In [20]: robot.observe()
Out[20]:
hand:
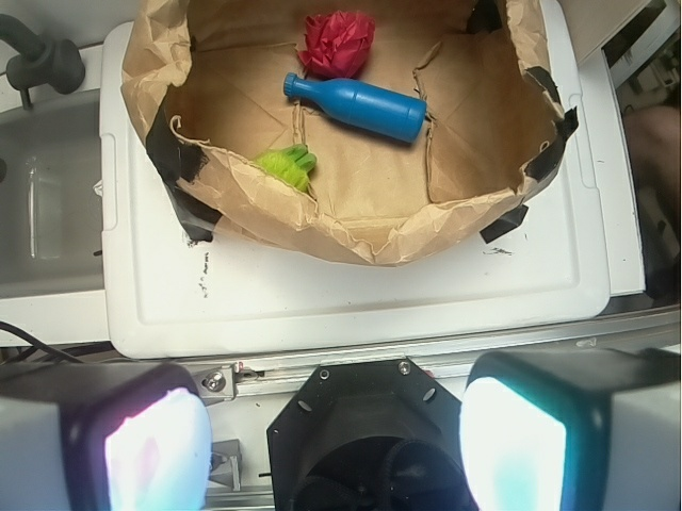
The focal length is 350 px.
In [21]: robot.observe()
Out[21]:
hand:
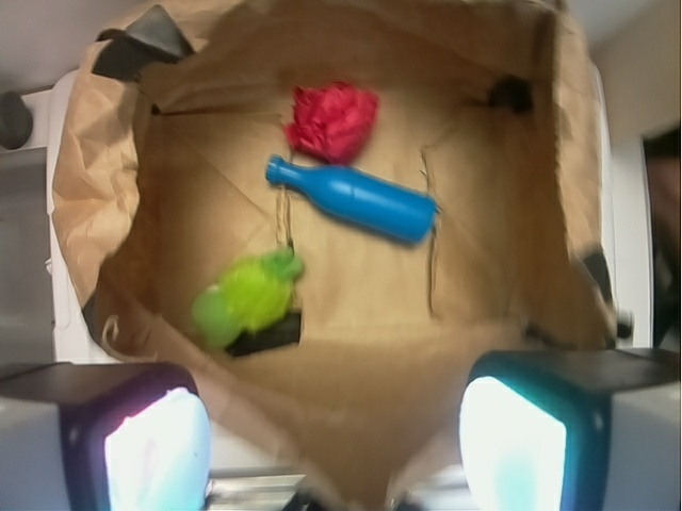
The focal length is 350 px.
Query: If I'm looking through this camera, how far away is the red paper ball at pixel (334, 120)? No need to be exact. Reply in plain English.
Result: The camera is separated from the red paper ball at pixel (334, 120) by 21 cm.
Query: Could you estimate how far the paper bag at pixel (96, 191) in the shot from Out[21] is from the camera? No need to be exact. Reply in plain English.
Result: The z-distance from the camera to the paper bag at pixel (96, 191) in the shot from Out[21] is 14 cm.
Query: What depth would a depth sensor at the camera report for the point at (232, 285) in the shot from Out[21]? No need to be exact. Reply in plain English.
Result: Along the camera's viewing axis, the point at (232, 285) in the shot from Out[21] is 21 cm out.
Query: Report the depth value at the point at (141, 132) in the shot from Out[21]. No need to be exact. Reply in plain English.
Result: The point at (141, 132) in the shot from Out[21] sits 22 cm from the camera.
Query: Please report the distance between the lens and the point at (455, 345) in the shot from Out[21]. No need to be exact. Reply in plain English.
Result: Judging by eye, the point at (455, 345) in the shot from Out[21] is 23 cm from the camera.
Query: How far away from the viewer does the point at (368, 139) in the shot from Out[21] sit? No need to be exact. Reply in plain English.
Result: The point at (368, 139) in the shot from Out[21] appears at a camera distance of 25 cm.
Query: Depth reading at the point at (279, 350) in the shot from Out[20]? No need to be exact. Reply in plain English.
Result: Seen from the camera, the point at (279, 350) in the shot from Out[20] lies at a depth of 28 cm.
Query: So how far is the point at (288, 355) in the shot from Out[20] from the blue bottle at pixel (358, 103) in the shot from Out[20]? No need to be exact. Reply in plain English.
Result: Measured point to point, the point at (288, 355) in the shot from Out[20] and the blue bottle at pixel (358, 103) in the shot from Out[20] are 20 cm apart.
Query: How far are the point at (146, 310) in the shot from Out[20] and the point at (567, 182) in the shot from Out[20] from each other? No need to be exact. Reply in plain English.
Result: The point at (567, 182) in the shot from Out[20] lies at a distance from the point at (146, 310) in the shot from Out[20] of about 36 cm.
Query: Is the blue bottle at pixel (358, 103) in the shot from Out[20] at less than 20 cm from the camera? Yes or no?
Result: no
